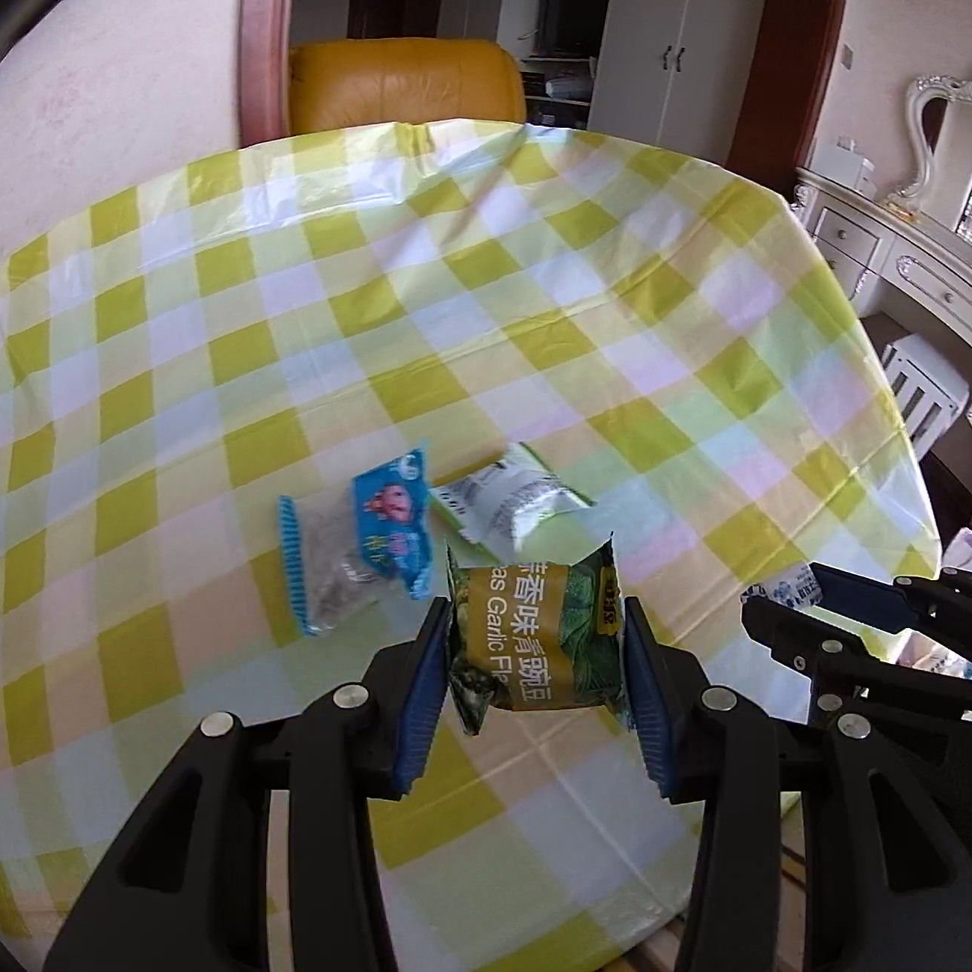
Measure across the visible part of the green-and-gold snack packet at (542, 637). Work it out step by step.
Actual size ≈ 4.0 cm
Edge pixels: (453, 647), (619, 630)
Size in pixels = √((619 − 453)² + (647 − 630)²) = 167 px
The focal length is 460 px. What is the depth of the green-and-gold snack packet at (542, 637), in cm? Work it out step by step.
Depth = focal length × actual size ÷ size in pixels = 460 × 4.0 ÷ 167 = 11.0 cm
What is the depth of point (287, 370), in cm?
30.3
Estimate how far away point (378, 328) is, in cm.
34.1
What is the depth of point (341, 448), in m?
0.266
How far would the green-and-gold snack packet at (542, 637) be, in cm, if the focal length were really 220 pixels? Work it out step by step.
Depth = focal length × actual size ÷ size in pixels = 220 × 4.0 ÷ 167 = 5.3 cm
